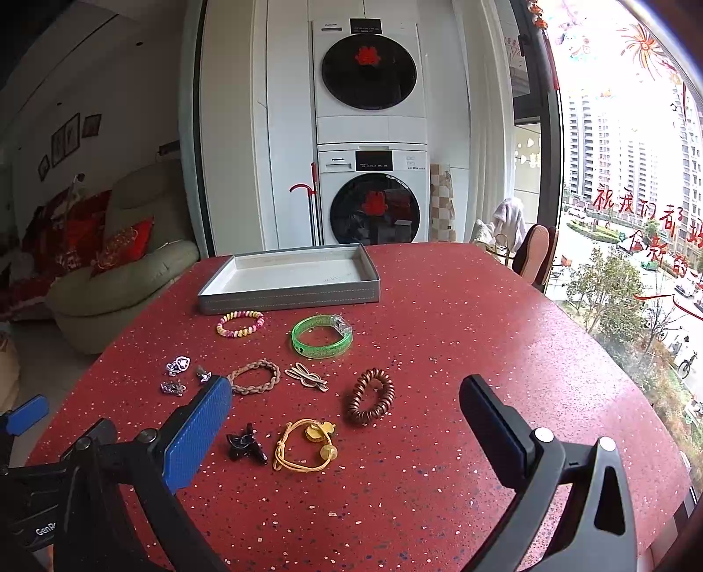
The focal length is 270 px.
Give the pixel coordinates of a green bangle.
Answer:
(322, 335)

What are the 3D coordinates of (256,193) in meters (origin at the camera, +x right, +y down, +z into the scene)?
(-0.392, -0.480, 1.102)

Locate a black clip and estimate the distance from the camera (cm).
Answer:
(246,445), 18.6 cm

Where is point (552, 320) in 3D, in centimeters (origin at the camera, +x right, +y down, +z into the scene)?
(32.8, 3.0, 33.3)

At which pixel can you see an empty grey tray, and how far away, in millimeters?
(290, 299), 404 millimeters

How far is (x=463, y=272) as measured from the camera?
51.3 cm

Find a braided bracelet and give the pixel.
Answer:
(255,375)

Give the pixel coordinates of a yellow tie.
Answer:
[308, 445]

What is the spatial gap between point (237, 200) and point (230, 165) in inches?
6.75

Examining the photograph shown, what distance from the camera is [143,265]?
3.043 feet

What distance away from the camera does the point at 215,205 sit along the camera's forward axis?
43.85 inches

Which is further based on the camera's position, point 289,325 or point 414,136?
point 414,136

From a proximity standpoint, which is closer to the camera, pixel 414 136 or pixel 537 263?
pixel 537 263

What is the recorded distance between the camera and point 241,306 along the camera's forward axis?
402mm

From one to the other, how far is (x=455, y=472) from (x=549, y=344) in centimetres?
23.6

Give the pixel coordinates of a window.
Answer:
(637, 220)

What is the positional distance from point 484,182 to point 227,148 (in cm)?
124.8

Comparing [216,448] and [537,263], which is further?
[537,263]

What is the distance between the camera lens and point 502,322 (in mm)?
344

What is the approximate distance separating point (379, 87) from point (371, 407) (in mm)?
1488

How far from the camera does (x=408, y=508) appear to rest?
146 mm

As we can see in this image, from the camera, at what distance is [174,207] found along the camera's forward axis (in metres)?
1.320

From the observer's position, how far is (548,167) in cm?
85.7
